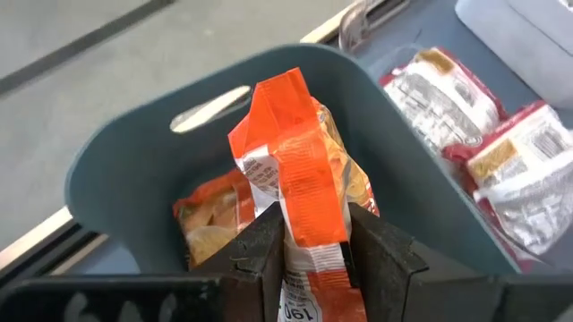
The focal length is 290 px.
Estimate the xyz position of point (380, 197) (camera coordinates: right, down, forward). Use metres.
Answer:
(0.073, 0.027, 0.231)

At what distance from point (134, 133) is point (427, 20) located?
0.35 meters

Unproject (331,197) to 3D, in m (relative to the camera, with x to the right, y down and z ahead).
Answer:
(0.013, 0.010, 0.086)

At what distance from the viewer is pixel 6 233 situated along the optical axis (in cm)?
100.9

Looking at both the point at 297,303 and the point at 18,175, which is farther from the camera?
the point at 18,175

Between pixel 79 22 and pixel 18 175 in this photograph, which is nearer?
pixel 18 175

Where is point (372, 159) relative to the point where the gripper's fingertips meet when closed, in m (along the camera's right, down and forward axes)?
(0.052, -0.022, 0.108)

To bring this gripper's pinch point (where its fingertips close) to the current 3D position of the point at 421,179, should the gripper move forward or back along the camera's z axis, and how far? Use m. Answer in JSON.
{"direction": "forward", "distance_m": 0.070}

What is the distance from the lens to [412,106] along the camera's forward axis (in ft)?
0.87

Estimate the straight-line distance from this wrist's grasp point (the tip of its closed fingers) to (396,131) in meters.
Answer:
0.10

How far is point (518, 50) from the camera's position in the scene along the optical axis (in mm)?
316

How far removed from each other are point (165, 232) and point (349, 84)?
17.7 cm

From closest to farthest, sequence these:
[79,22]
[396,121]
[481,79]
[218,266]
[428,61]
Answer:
1. [218,266]
2. [396,121]
3. [428,61]
4. [481,79]
5. [79,22]

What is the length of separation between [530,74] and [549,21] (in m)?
0.06

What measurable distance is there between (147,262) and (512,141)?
0.29 metres

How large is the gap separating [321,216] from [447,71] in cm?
25.9

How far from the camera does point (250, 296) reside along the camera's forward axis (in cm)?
4.6

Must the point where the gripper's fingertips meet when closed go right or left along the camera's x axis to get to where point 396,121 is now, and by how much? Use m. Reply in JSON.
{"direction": "right", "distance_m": 0.055}

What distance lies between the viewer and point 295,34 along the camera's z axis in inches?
50.56

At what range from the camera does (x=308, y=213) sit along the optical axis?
8.6 centimetres

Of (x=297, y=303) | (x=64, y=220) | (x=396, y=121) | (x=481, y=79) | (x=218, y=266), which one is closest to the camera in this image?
(x=218, y=266)

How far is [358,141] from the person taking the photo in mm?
222

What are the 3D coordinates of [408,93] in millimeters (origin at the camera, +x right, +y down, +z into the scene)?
(111, -65, 268)

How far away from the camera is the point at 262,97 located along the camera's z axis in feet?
0.33

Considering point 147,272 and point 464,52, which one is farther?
point 464,52

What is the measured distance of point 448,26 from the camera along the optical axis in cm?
34.8

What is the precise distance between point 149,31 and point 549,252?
1485mm
